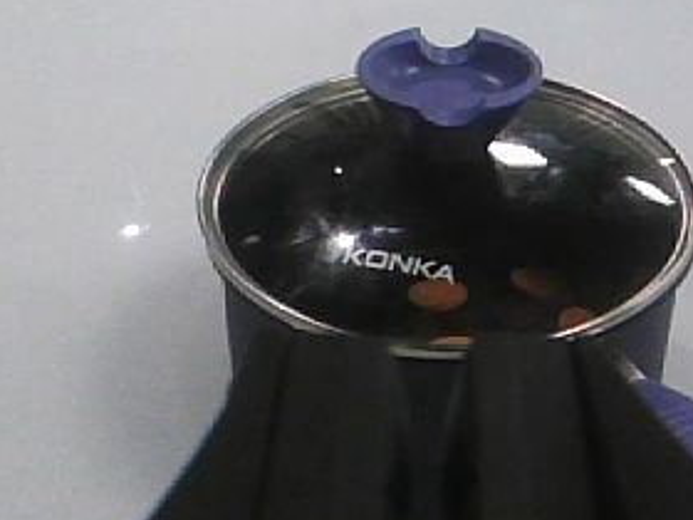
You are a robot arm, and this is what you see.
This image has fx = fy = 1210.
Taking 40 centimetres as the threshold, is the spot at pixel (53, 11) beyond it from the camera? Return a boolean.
True
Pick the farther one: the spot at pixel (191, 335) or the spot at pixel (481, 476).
The spot at pixel (191, 335).
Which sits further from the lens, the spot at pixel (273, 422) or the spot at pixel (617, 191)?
The spot at pixel (617, 191).
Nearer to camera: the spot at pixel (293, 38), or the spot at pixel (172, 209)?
The spot at pixel (172, 209).
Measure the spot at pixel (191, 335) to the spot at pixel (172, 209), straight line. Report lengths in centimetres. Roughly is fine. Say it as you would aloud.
Nine centimetres.
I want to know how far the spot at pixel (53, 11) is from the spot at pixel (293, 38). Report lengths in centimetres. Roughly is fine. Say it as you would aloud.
Fifteen centimetres.
